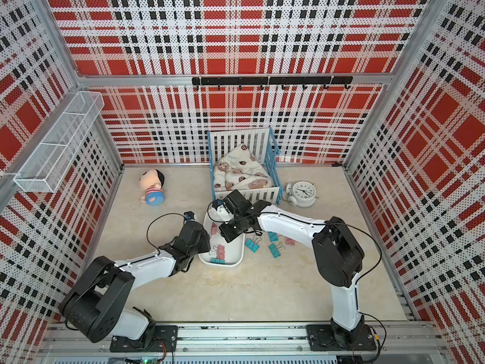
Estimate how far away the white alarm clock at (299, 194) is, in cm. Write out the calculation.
True size ≈ 13.8 cm
Endpoints: (283, 194), (315, 194)
Size in the image = 315 - 283 = 32 px
Focal length ≈ 240 px
Depth = focal length × true size / size in the image = 240 × 13.8 / 32 = 103.5 cm
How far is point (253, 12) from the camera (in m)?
0.76
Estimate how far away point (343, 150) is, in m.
1.21
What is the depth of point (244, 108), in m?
1.05
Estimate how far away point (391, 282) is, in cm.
88.0
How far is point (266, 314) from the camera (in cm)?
79.9
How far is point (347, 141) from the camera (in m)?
1.17
